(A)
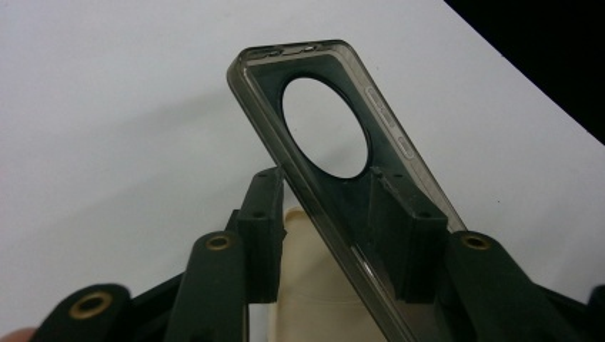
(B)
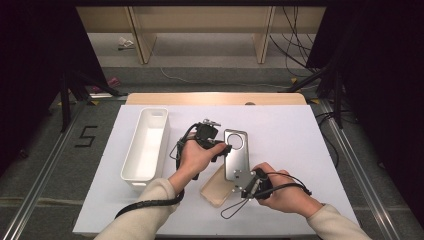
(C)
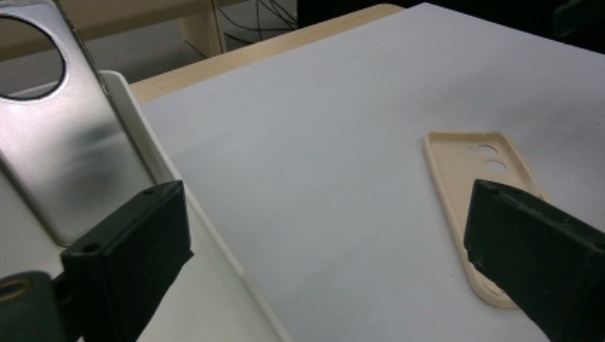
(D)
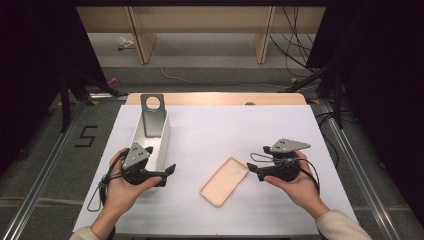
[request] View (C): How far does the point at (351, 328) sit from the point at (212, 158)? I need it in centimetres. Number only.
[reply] 19.5
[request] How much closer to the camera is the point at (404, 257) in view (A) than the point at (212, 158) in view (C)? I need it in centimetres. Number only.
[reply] 22.4
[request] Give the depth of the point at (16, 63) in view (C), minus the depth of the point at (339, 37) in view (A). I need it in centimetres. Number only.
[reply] 165.7
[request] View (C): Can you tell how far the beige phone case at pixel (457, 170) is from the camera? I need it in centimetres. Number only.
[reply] 28.6
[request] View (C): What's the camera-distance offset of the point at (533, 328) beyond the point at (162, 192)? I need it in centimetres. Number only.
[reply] 10.6
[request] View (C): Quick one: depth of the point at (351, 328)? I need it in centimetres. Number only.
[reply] 19.0
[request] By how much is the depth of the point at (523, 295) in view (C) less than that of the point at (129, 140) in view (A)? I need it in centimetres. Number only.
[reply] 12.7
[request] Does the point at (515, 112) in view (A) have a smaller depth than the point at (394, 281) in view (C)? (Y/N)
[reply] N
